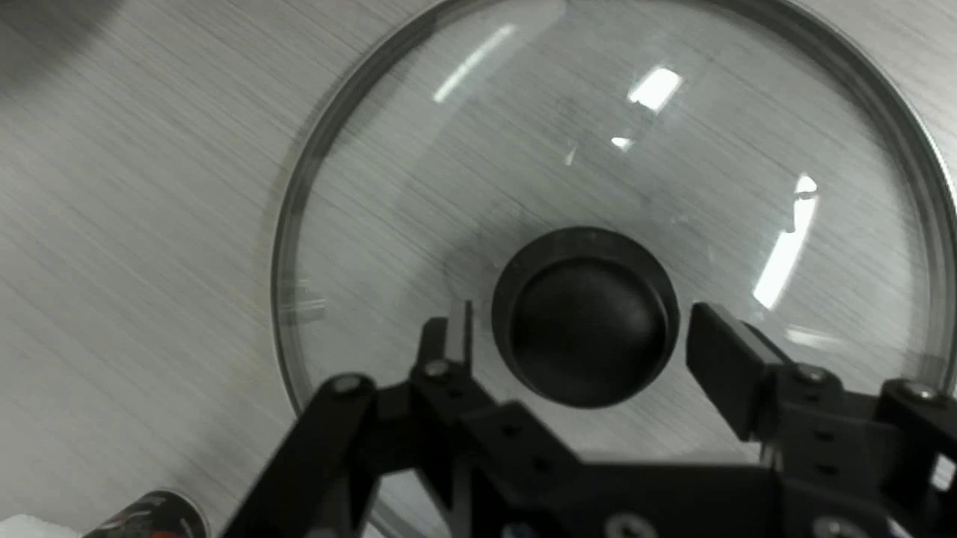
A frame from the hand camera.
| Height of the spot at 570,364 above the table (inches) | 1.8 |
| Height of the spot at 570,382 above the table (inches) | 1.8 |
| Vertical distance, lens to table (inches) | 8.6 |
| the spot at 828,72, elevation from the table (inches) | 0.0 |
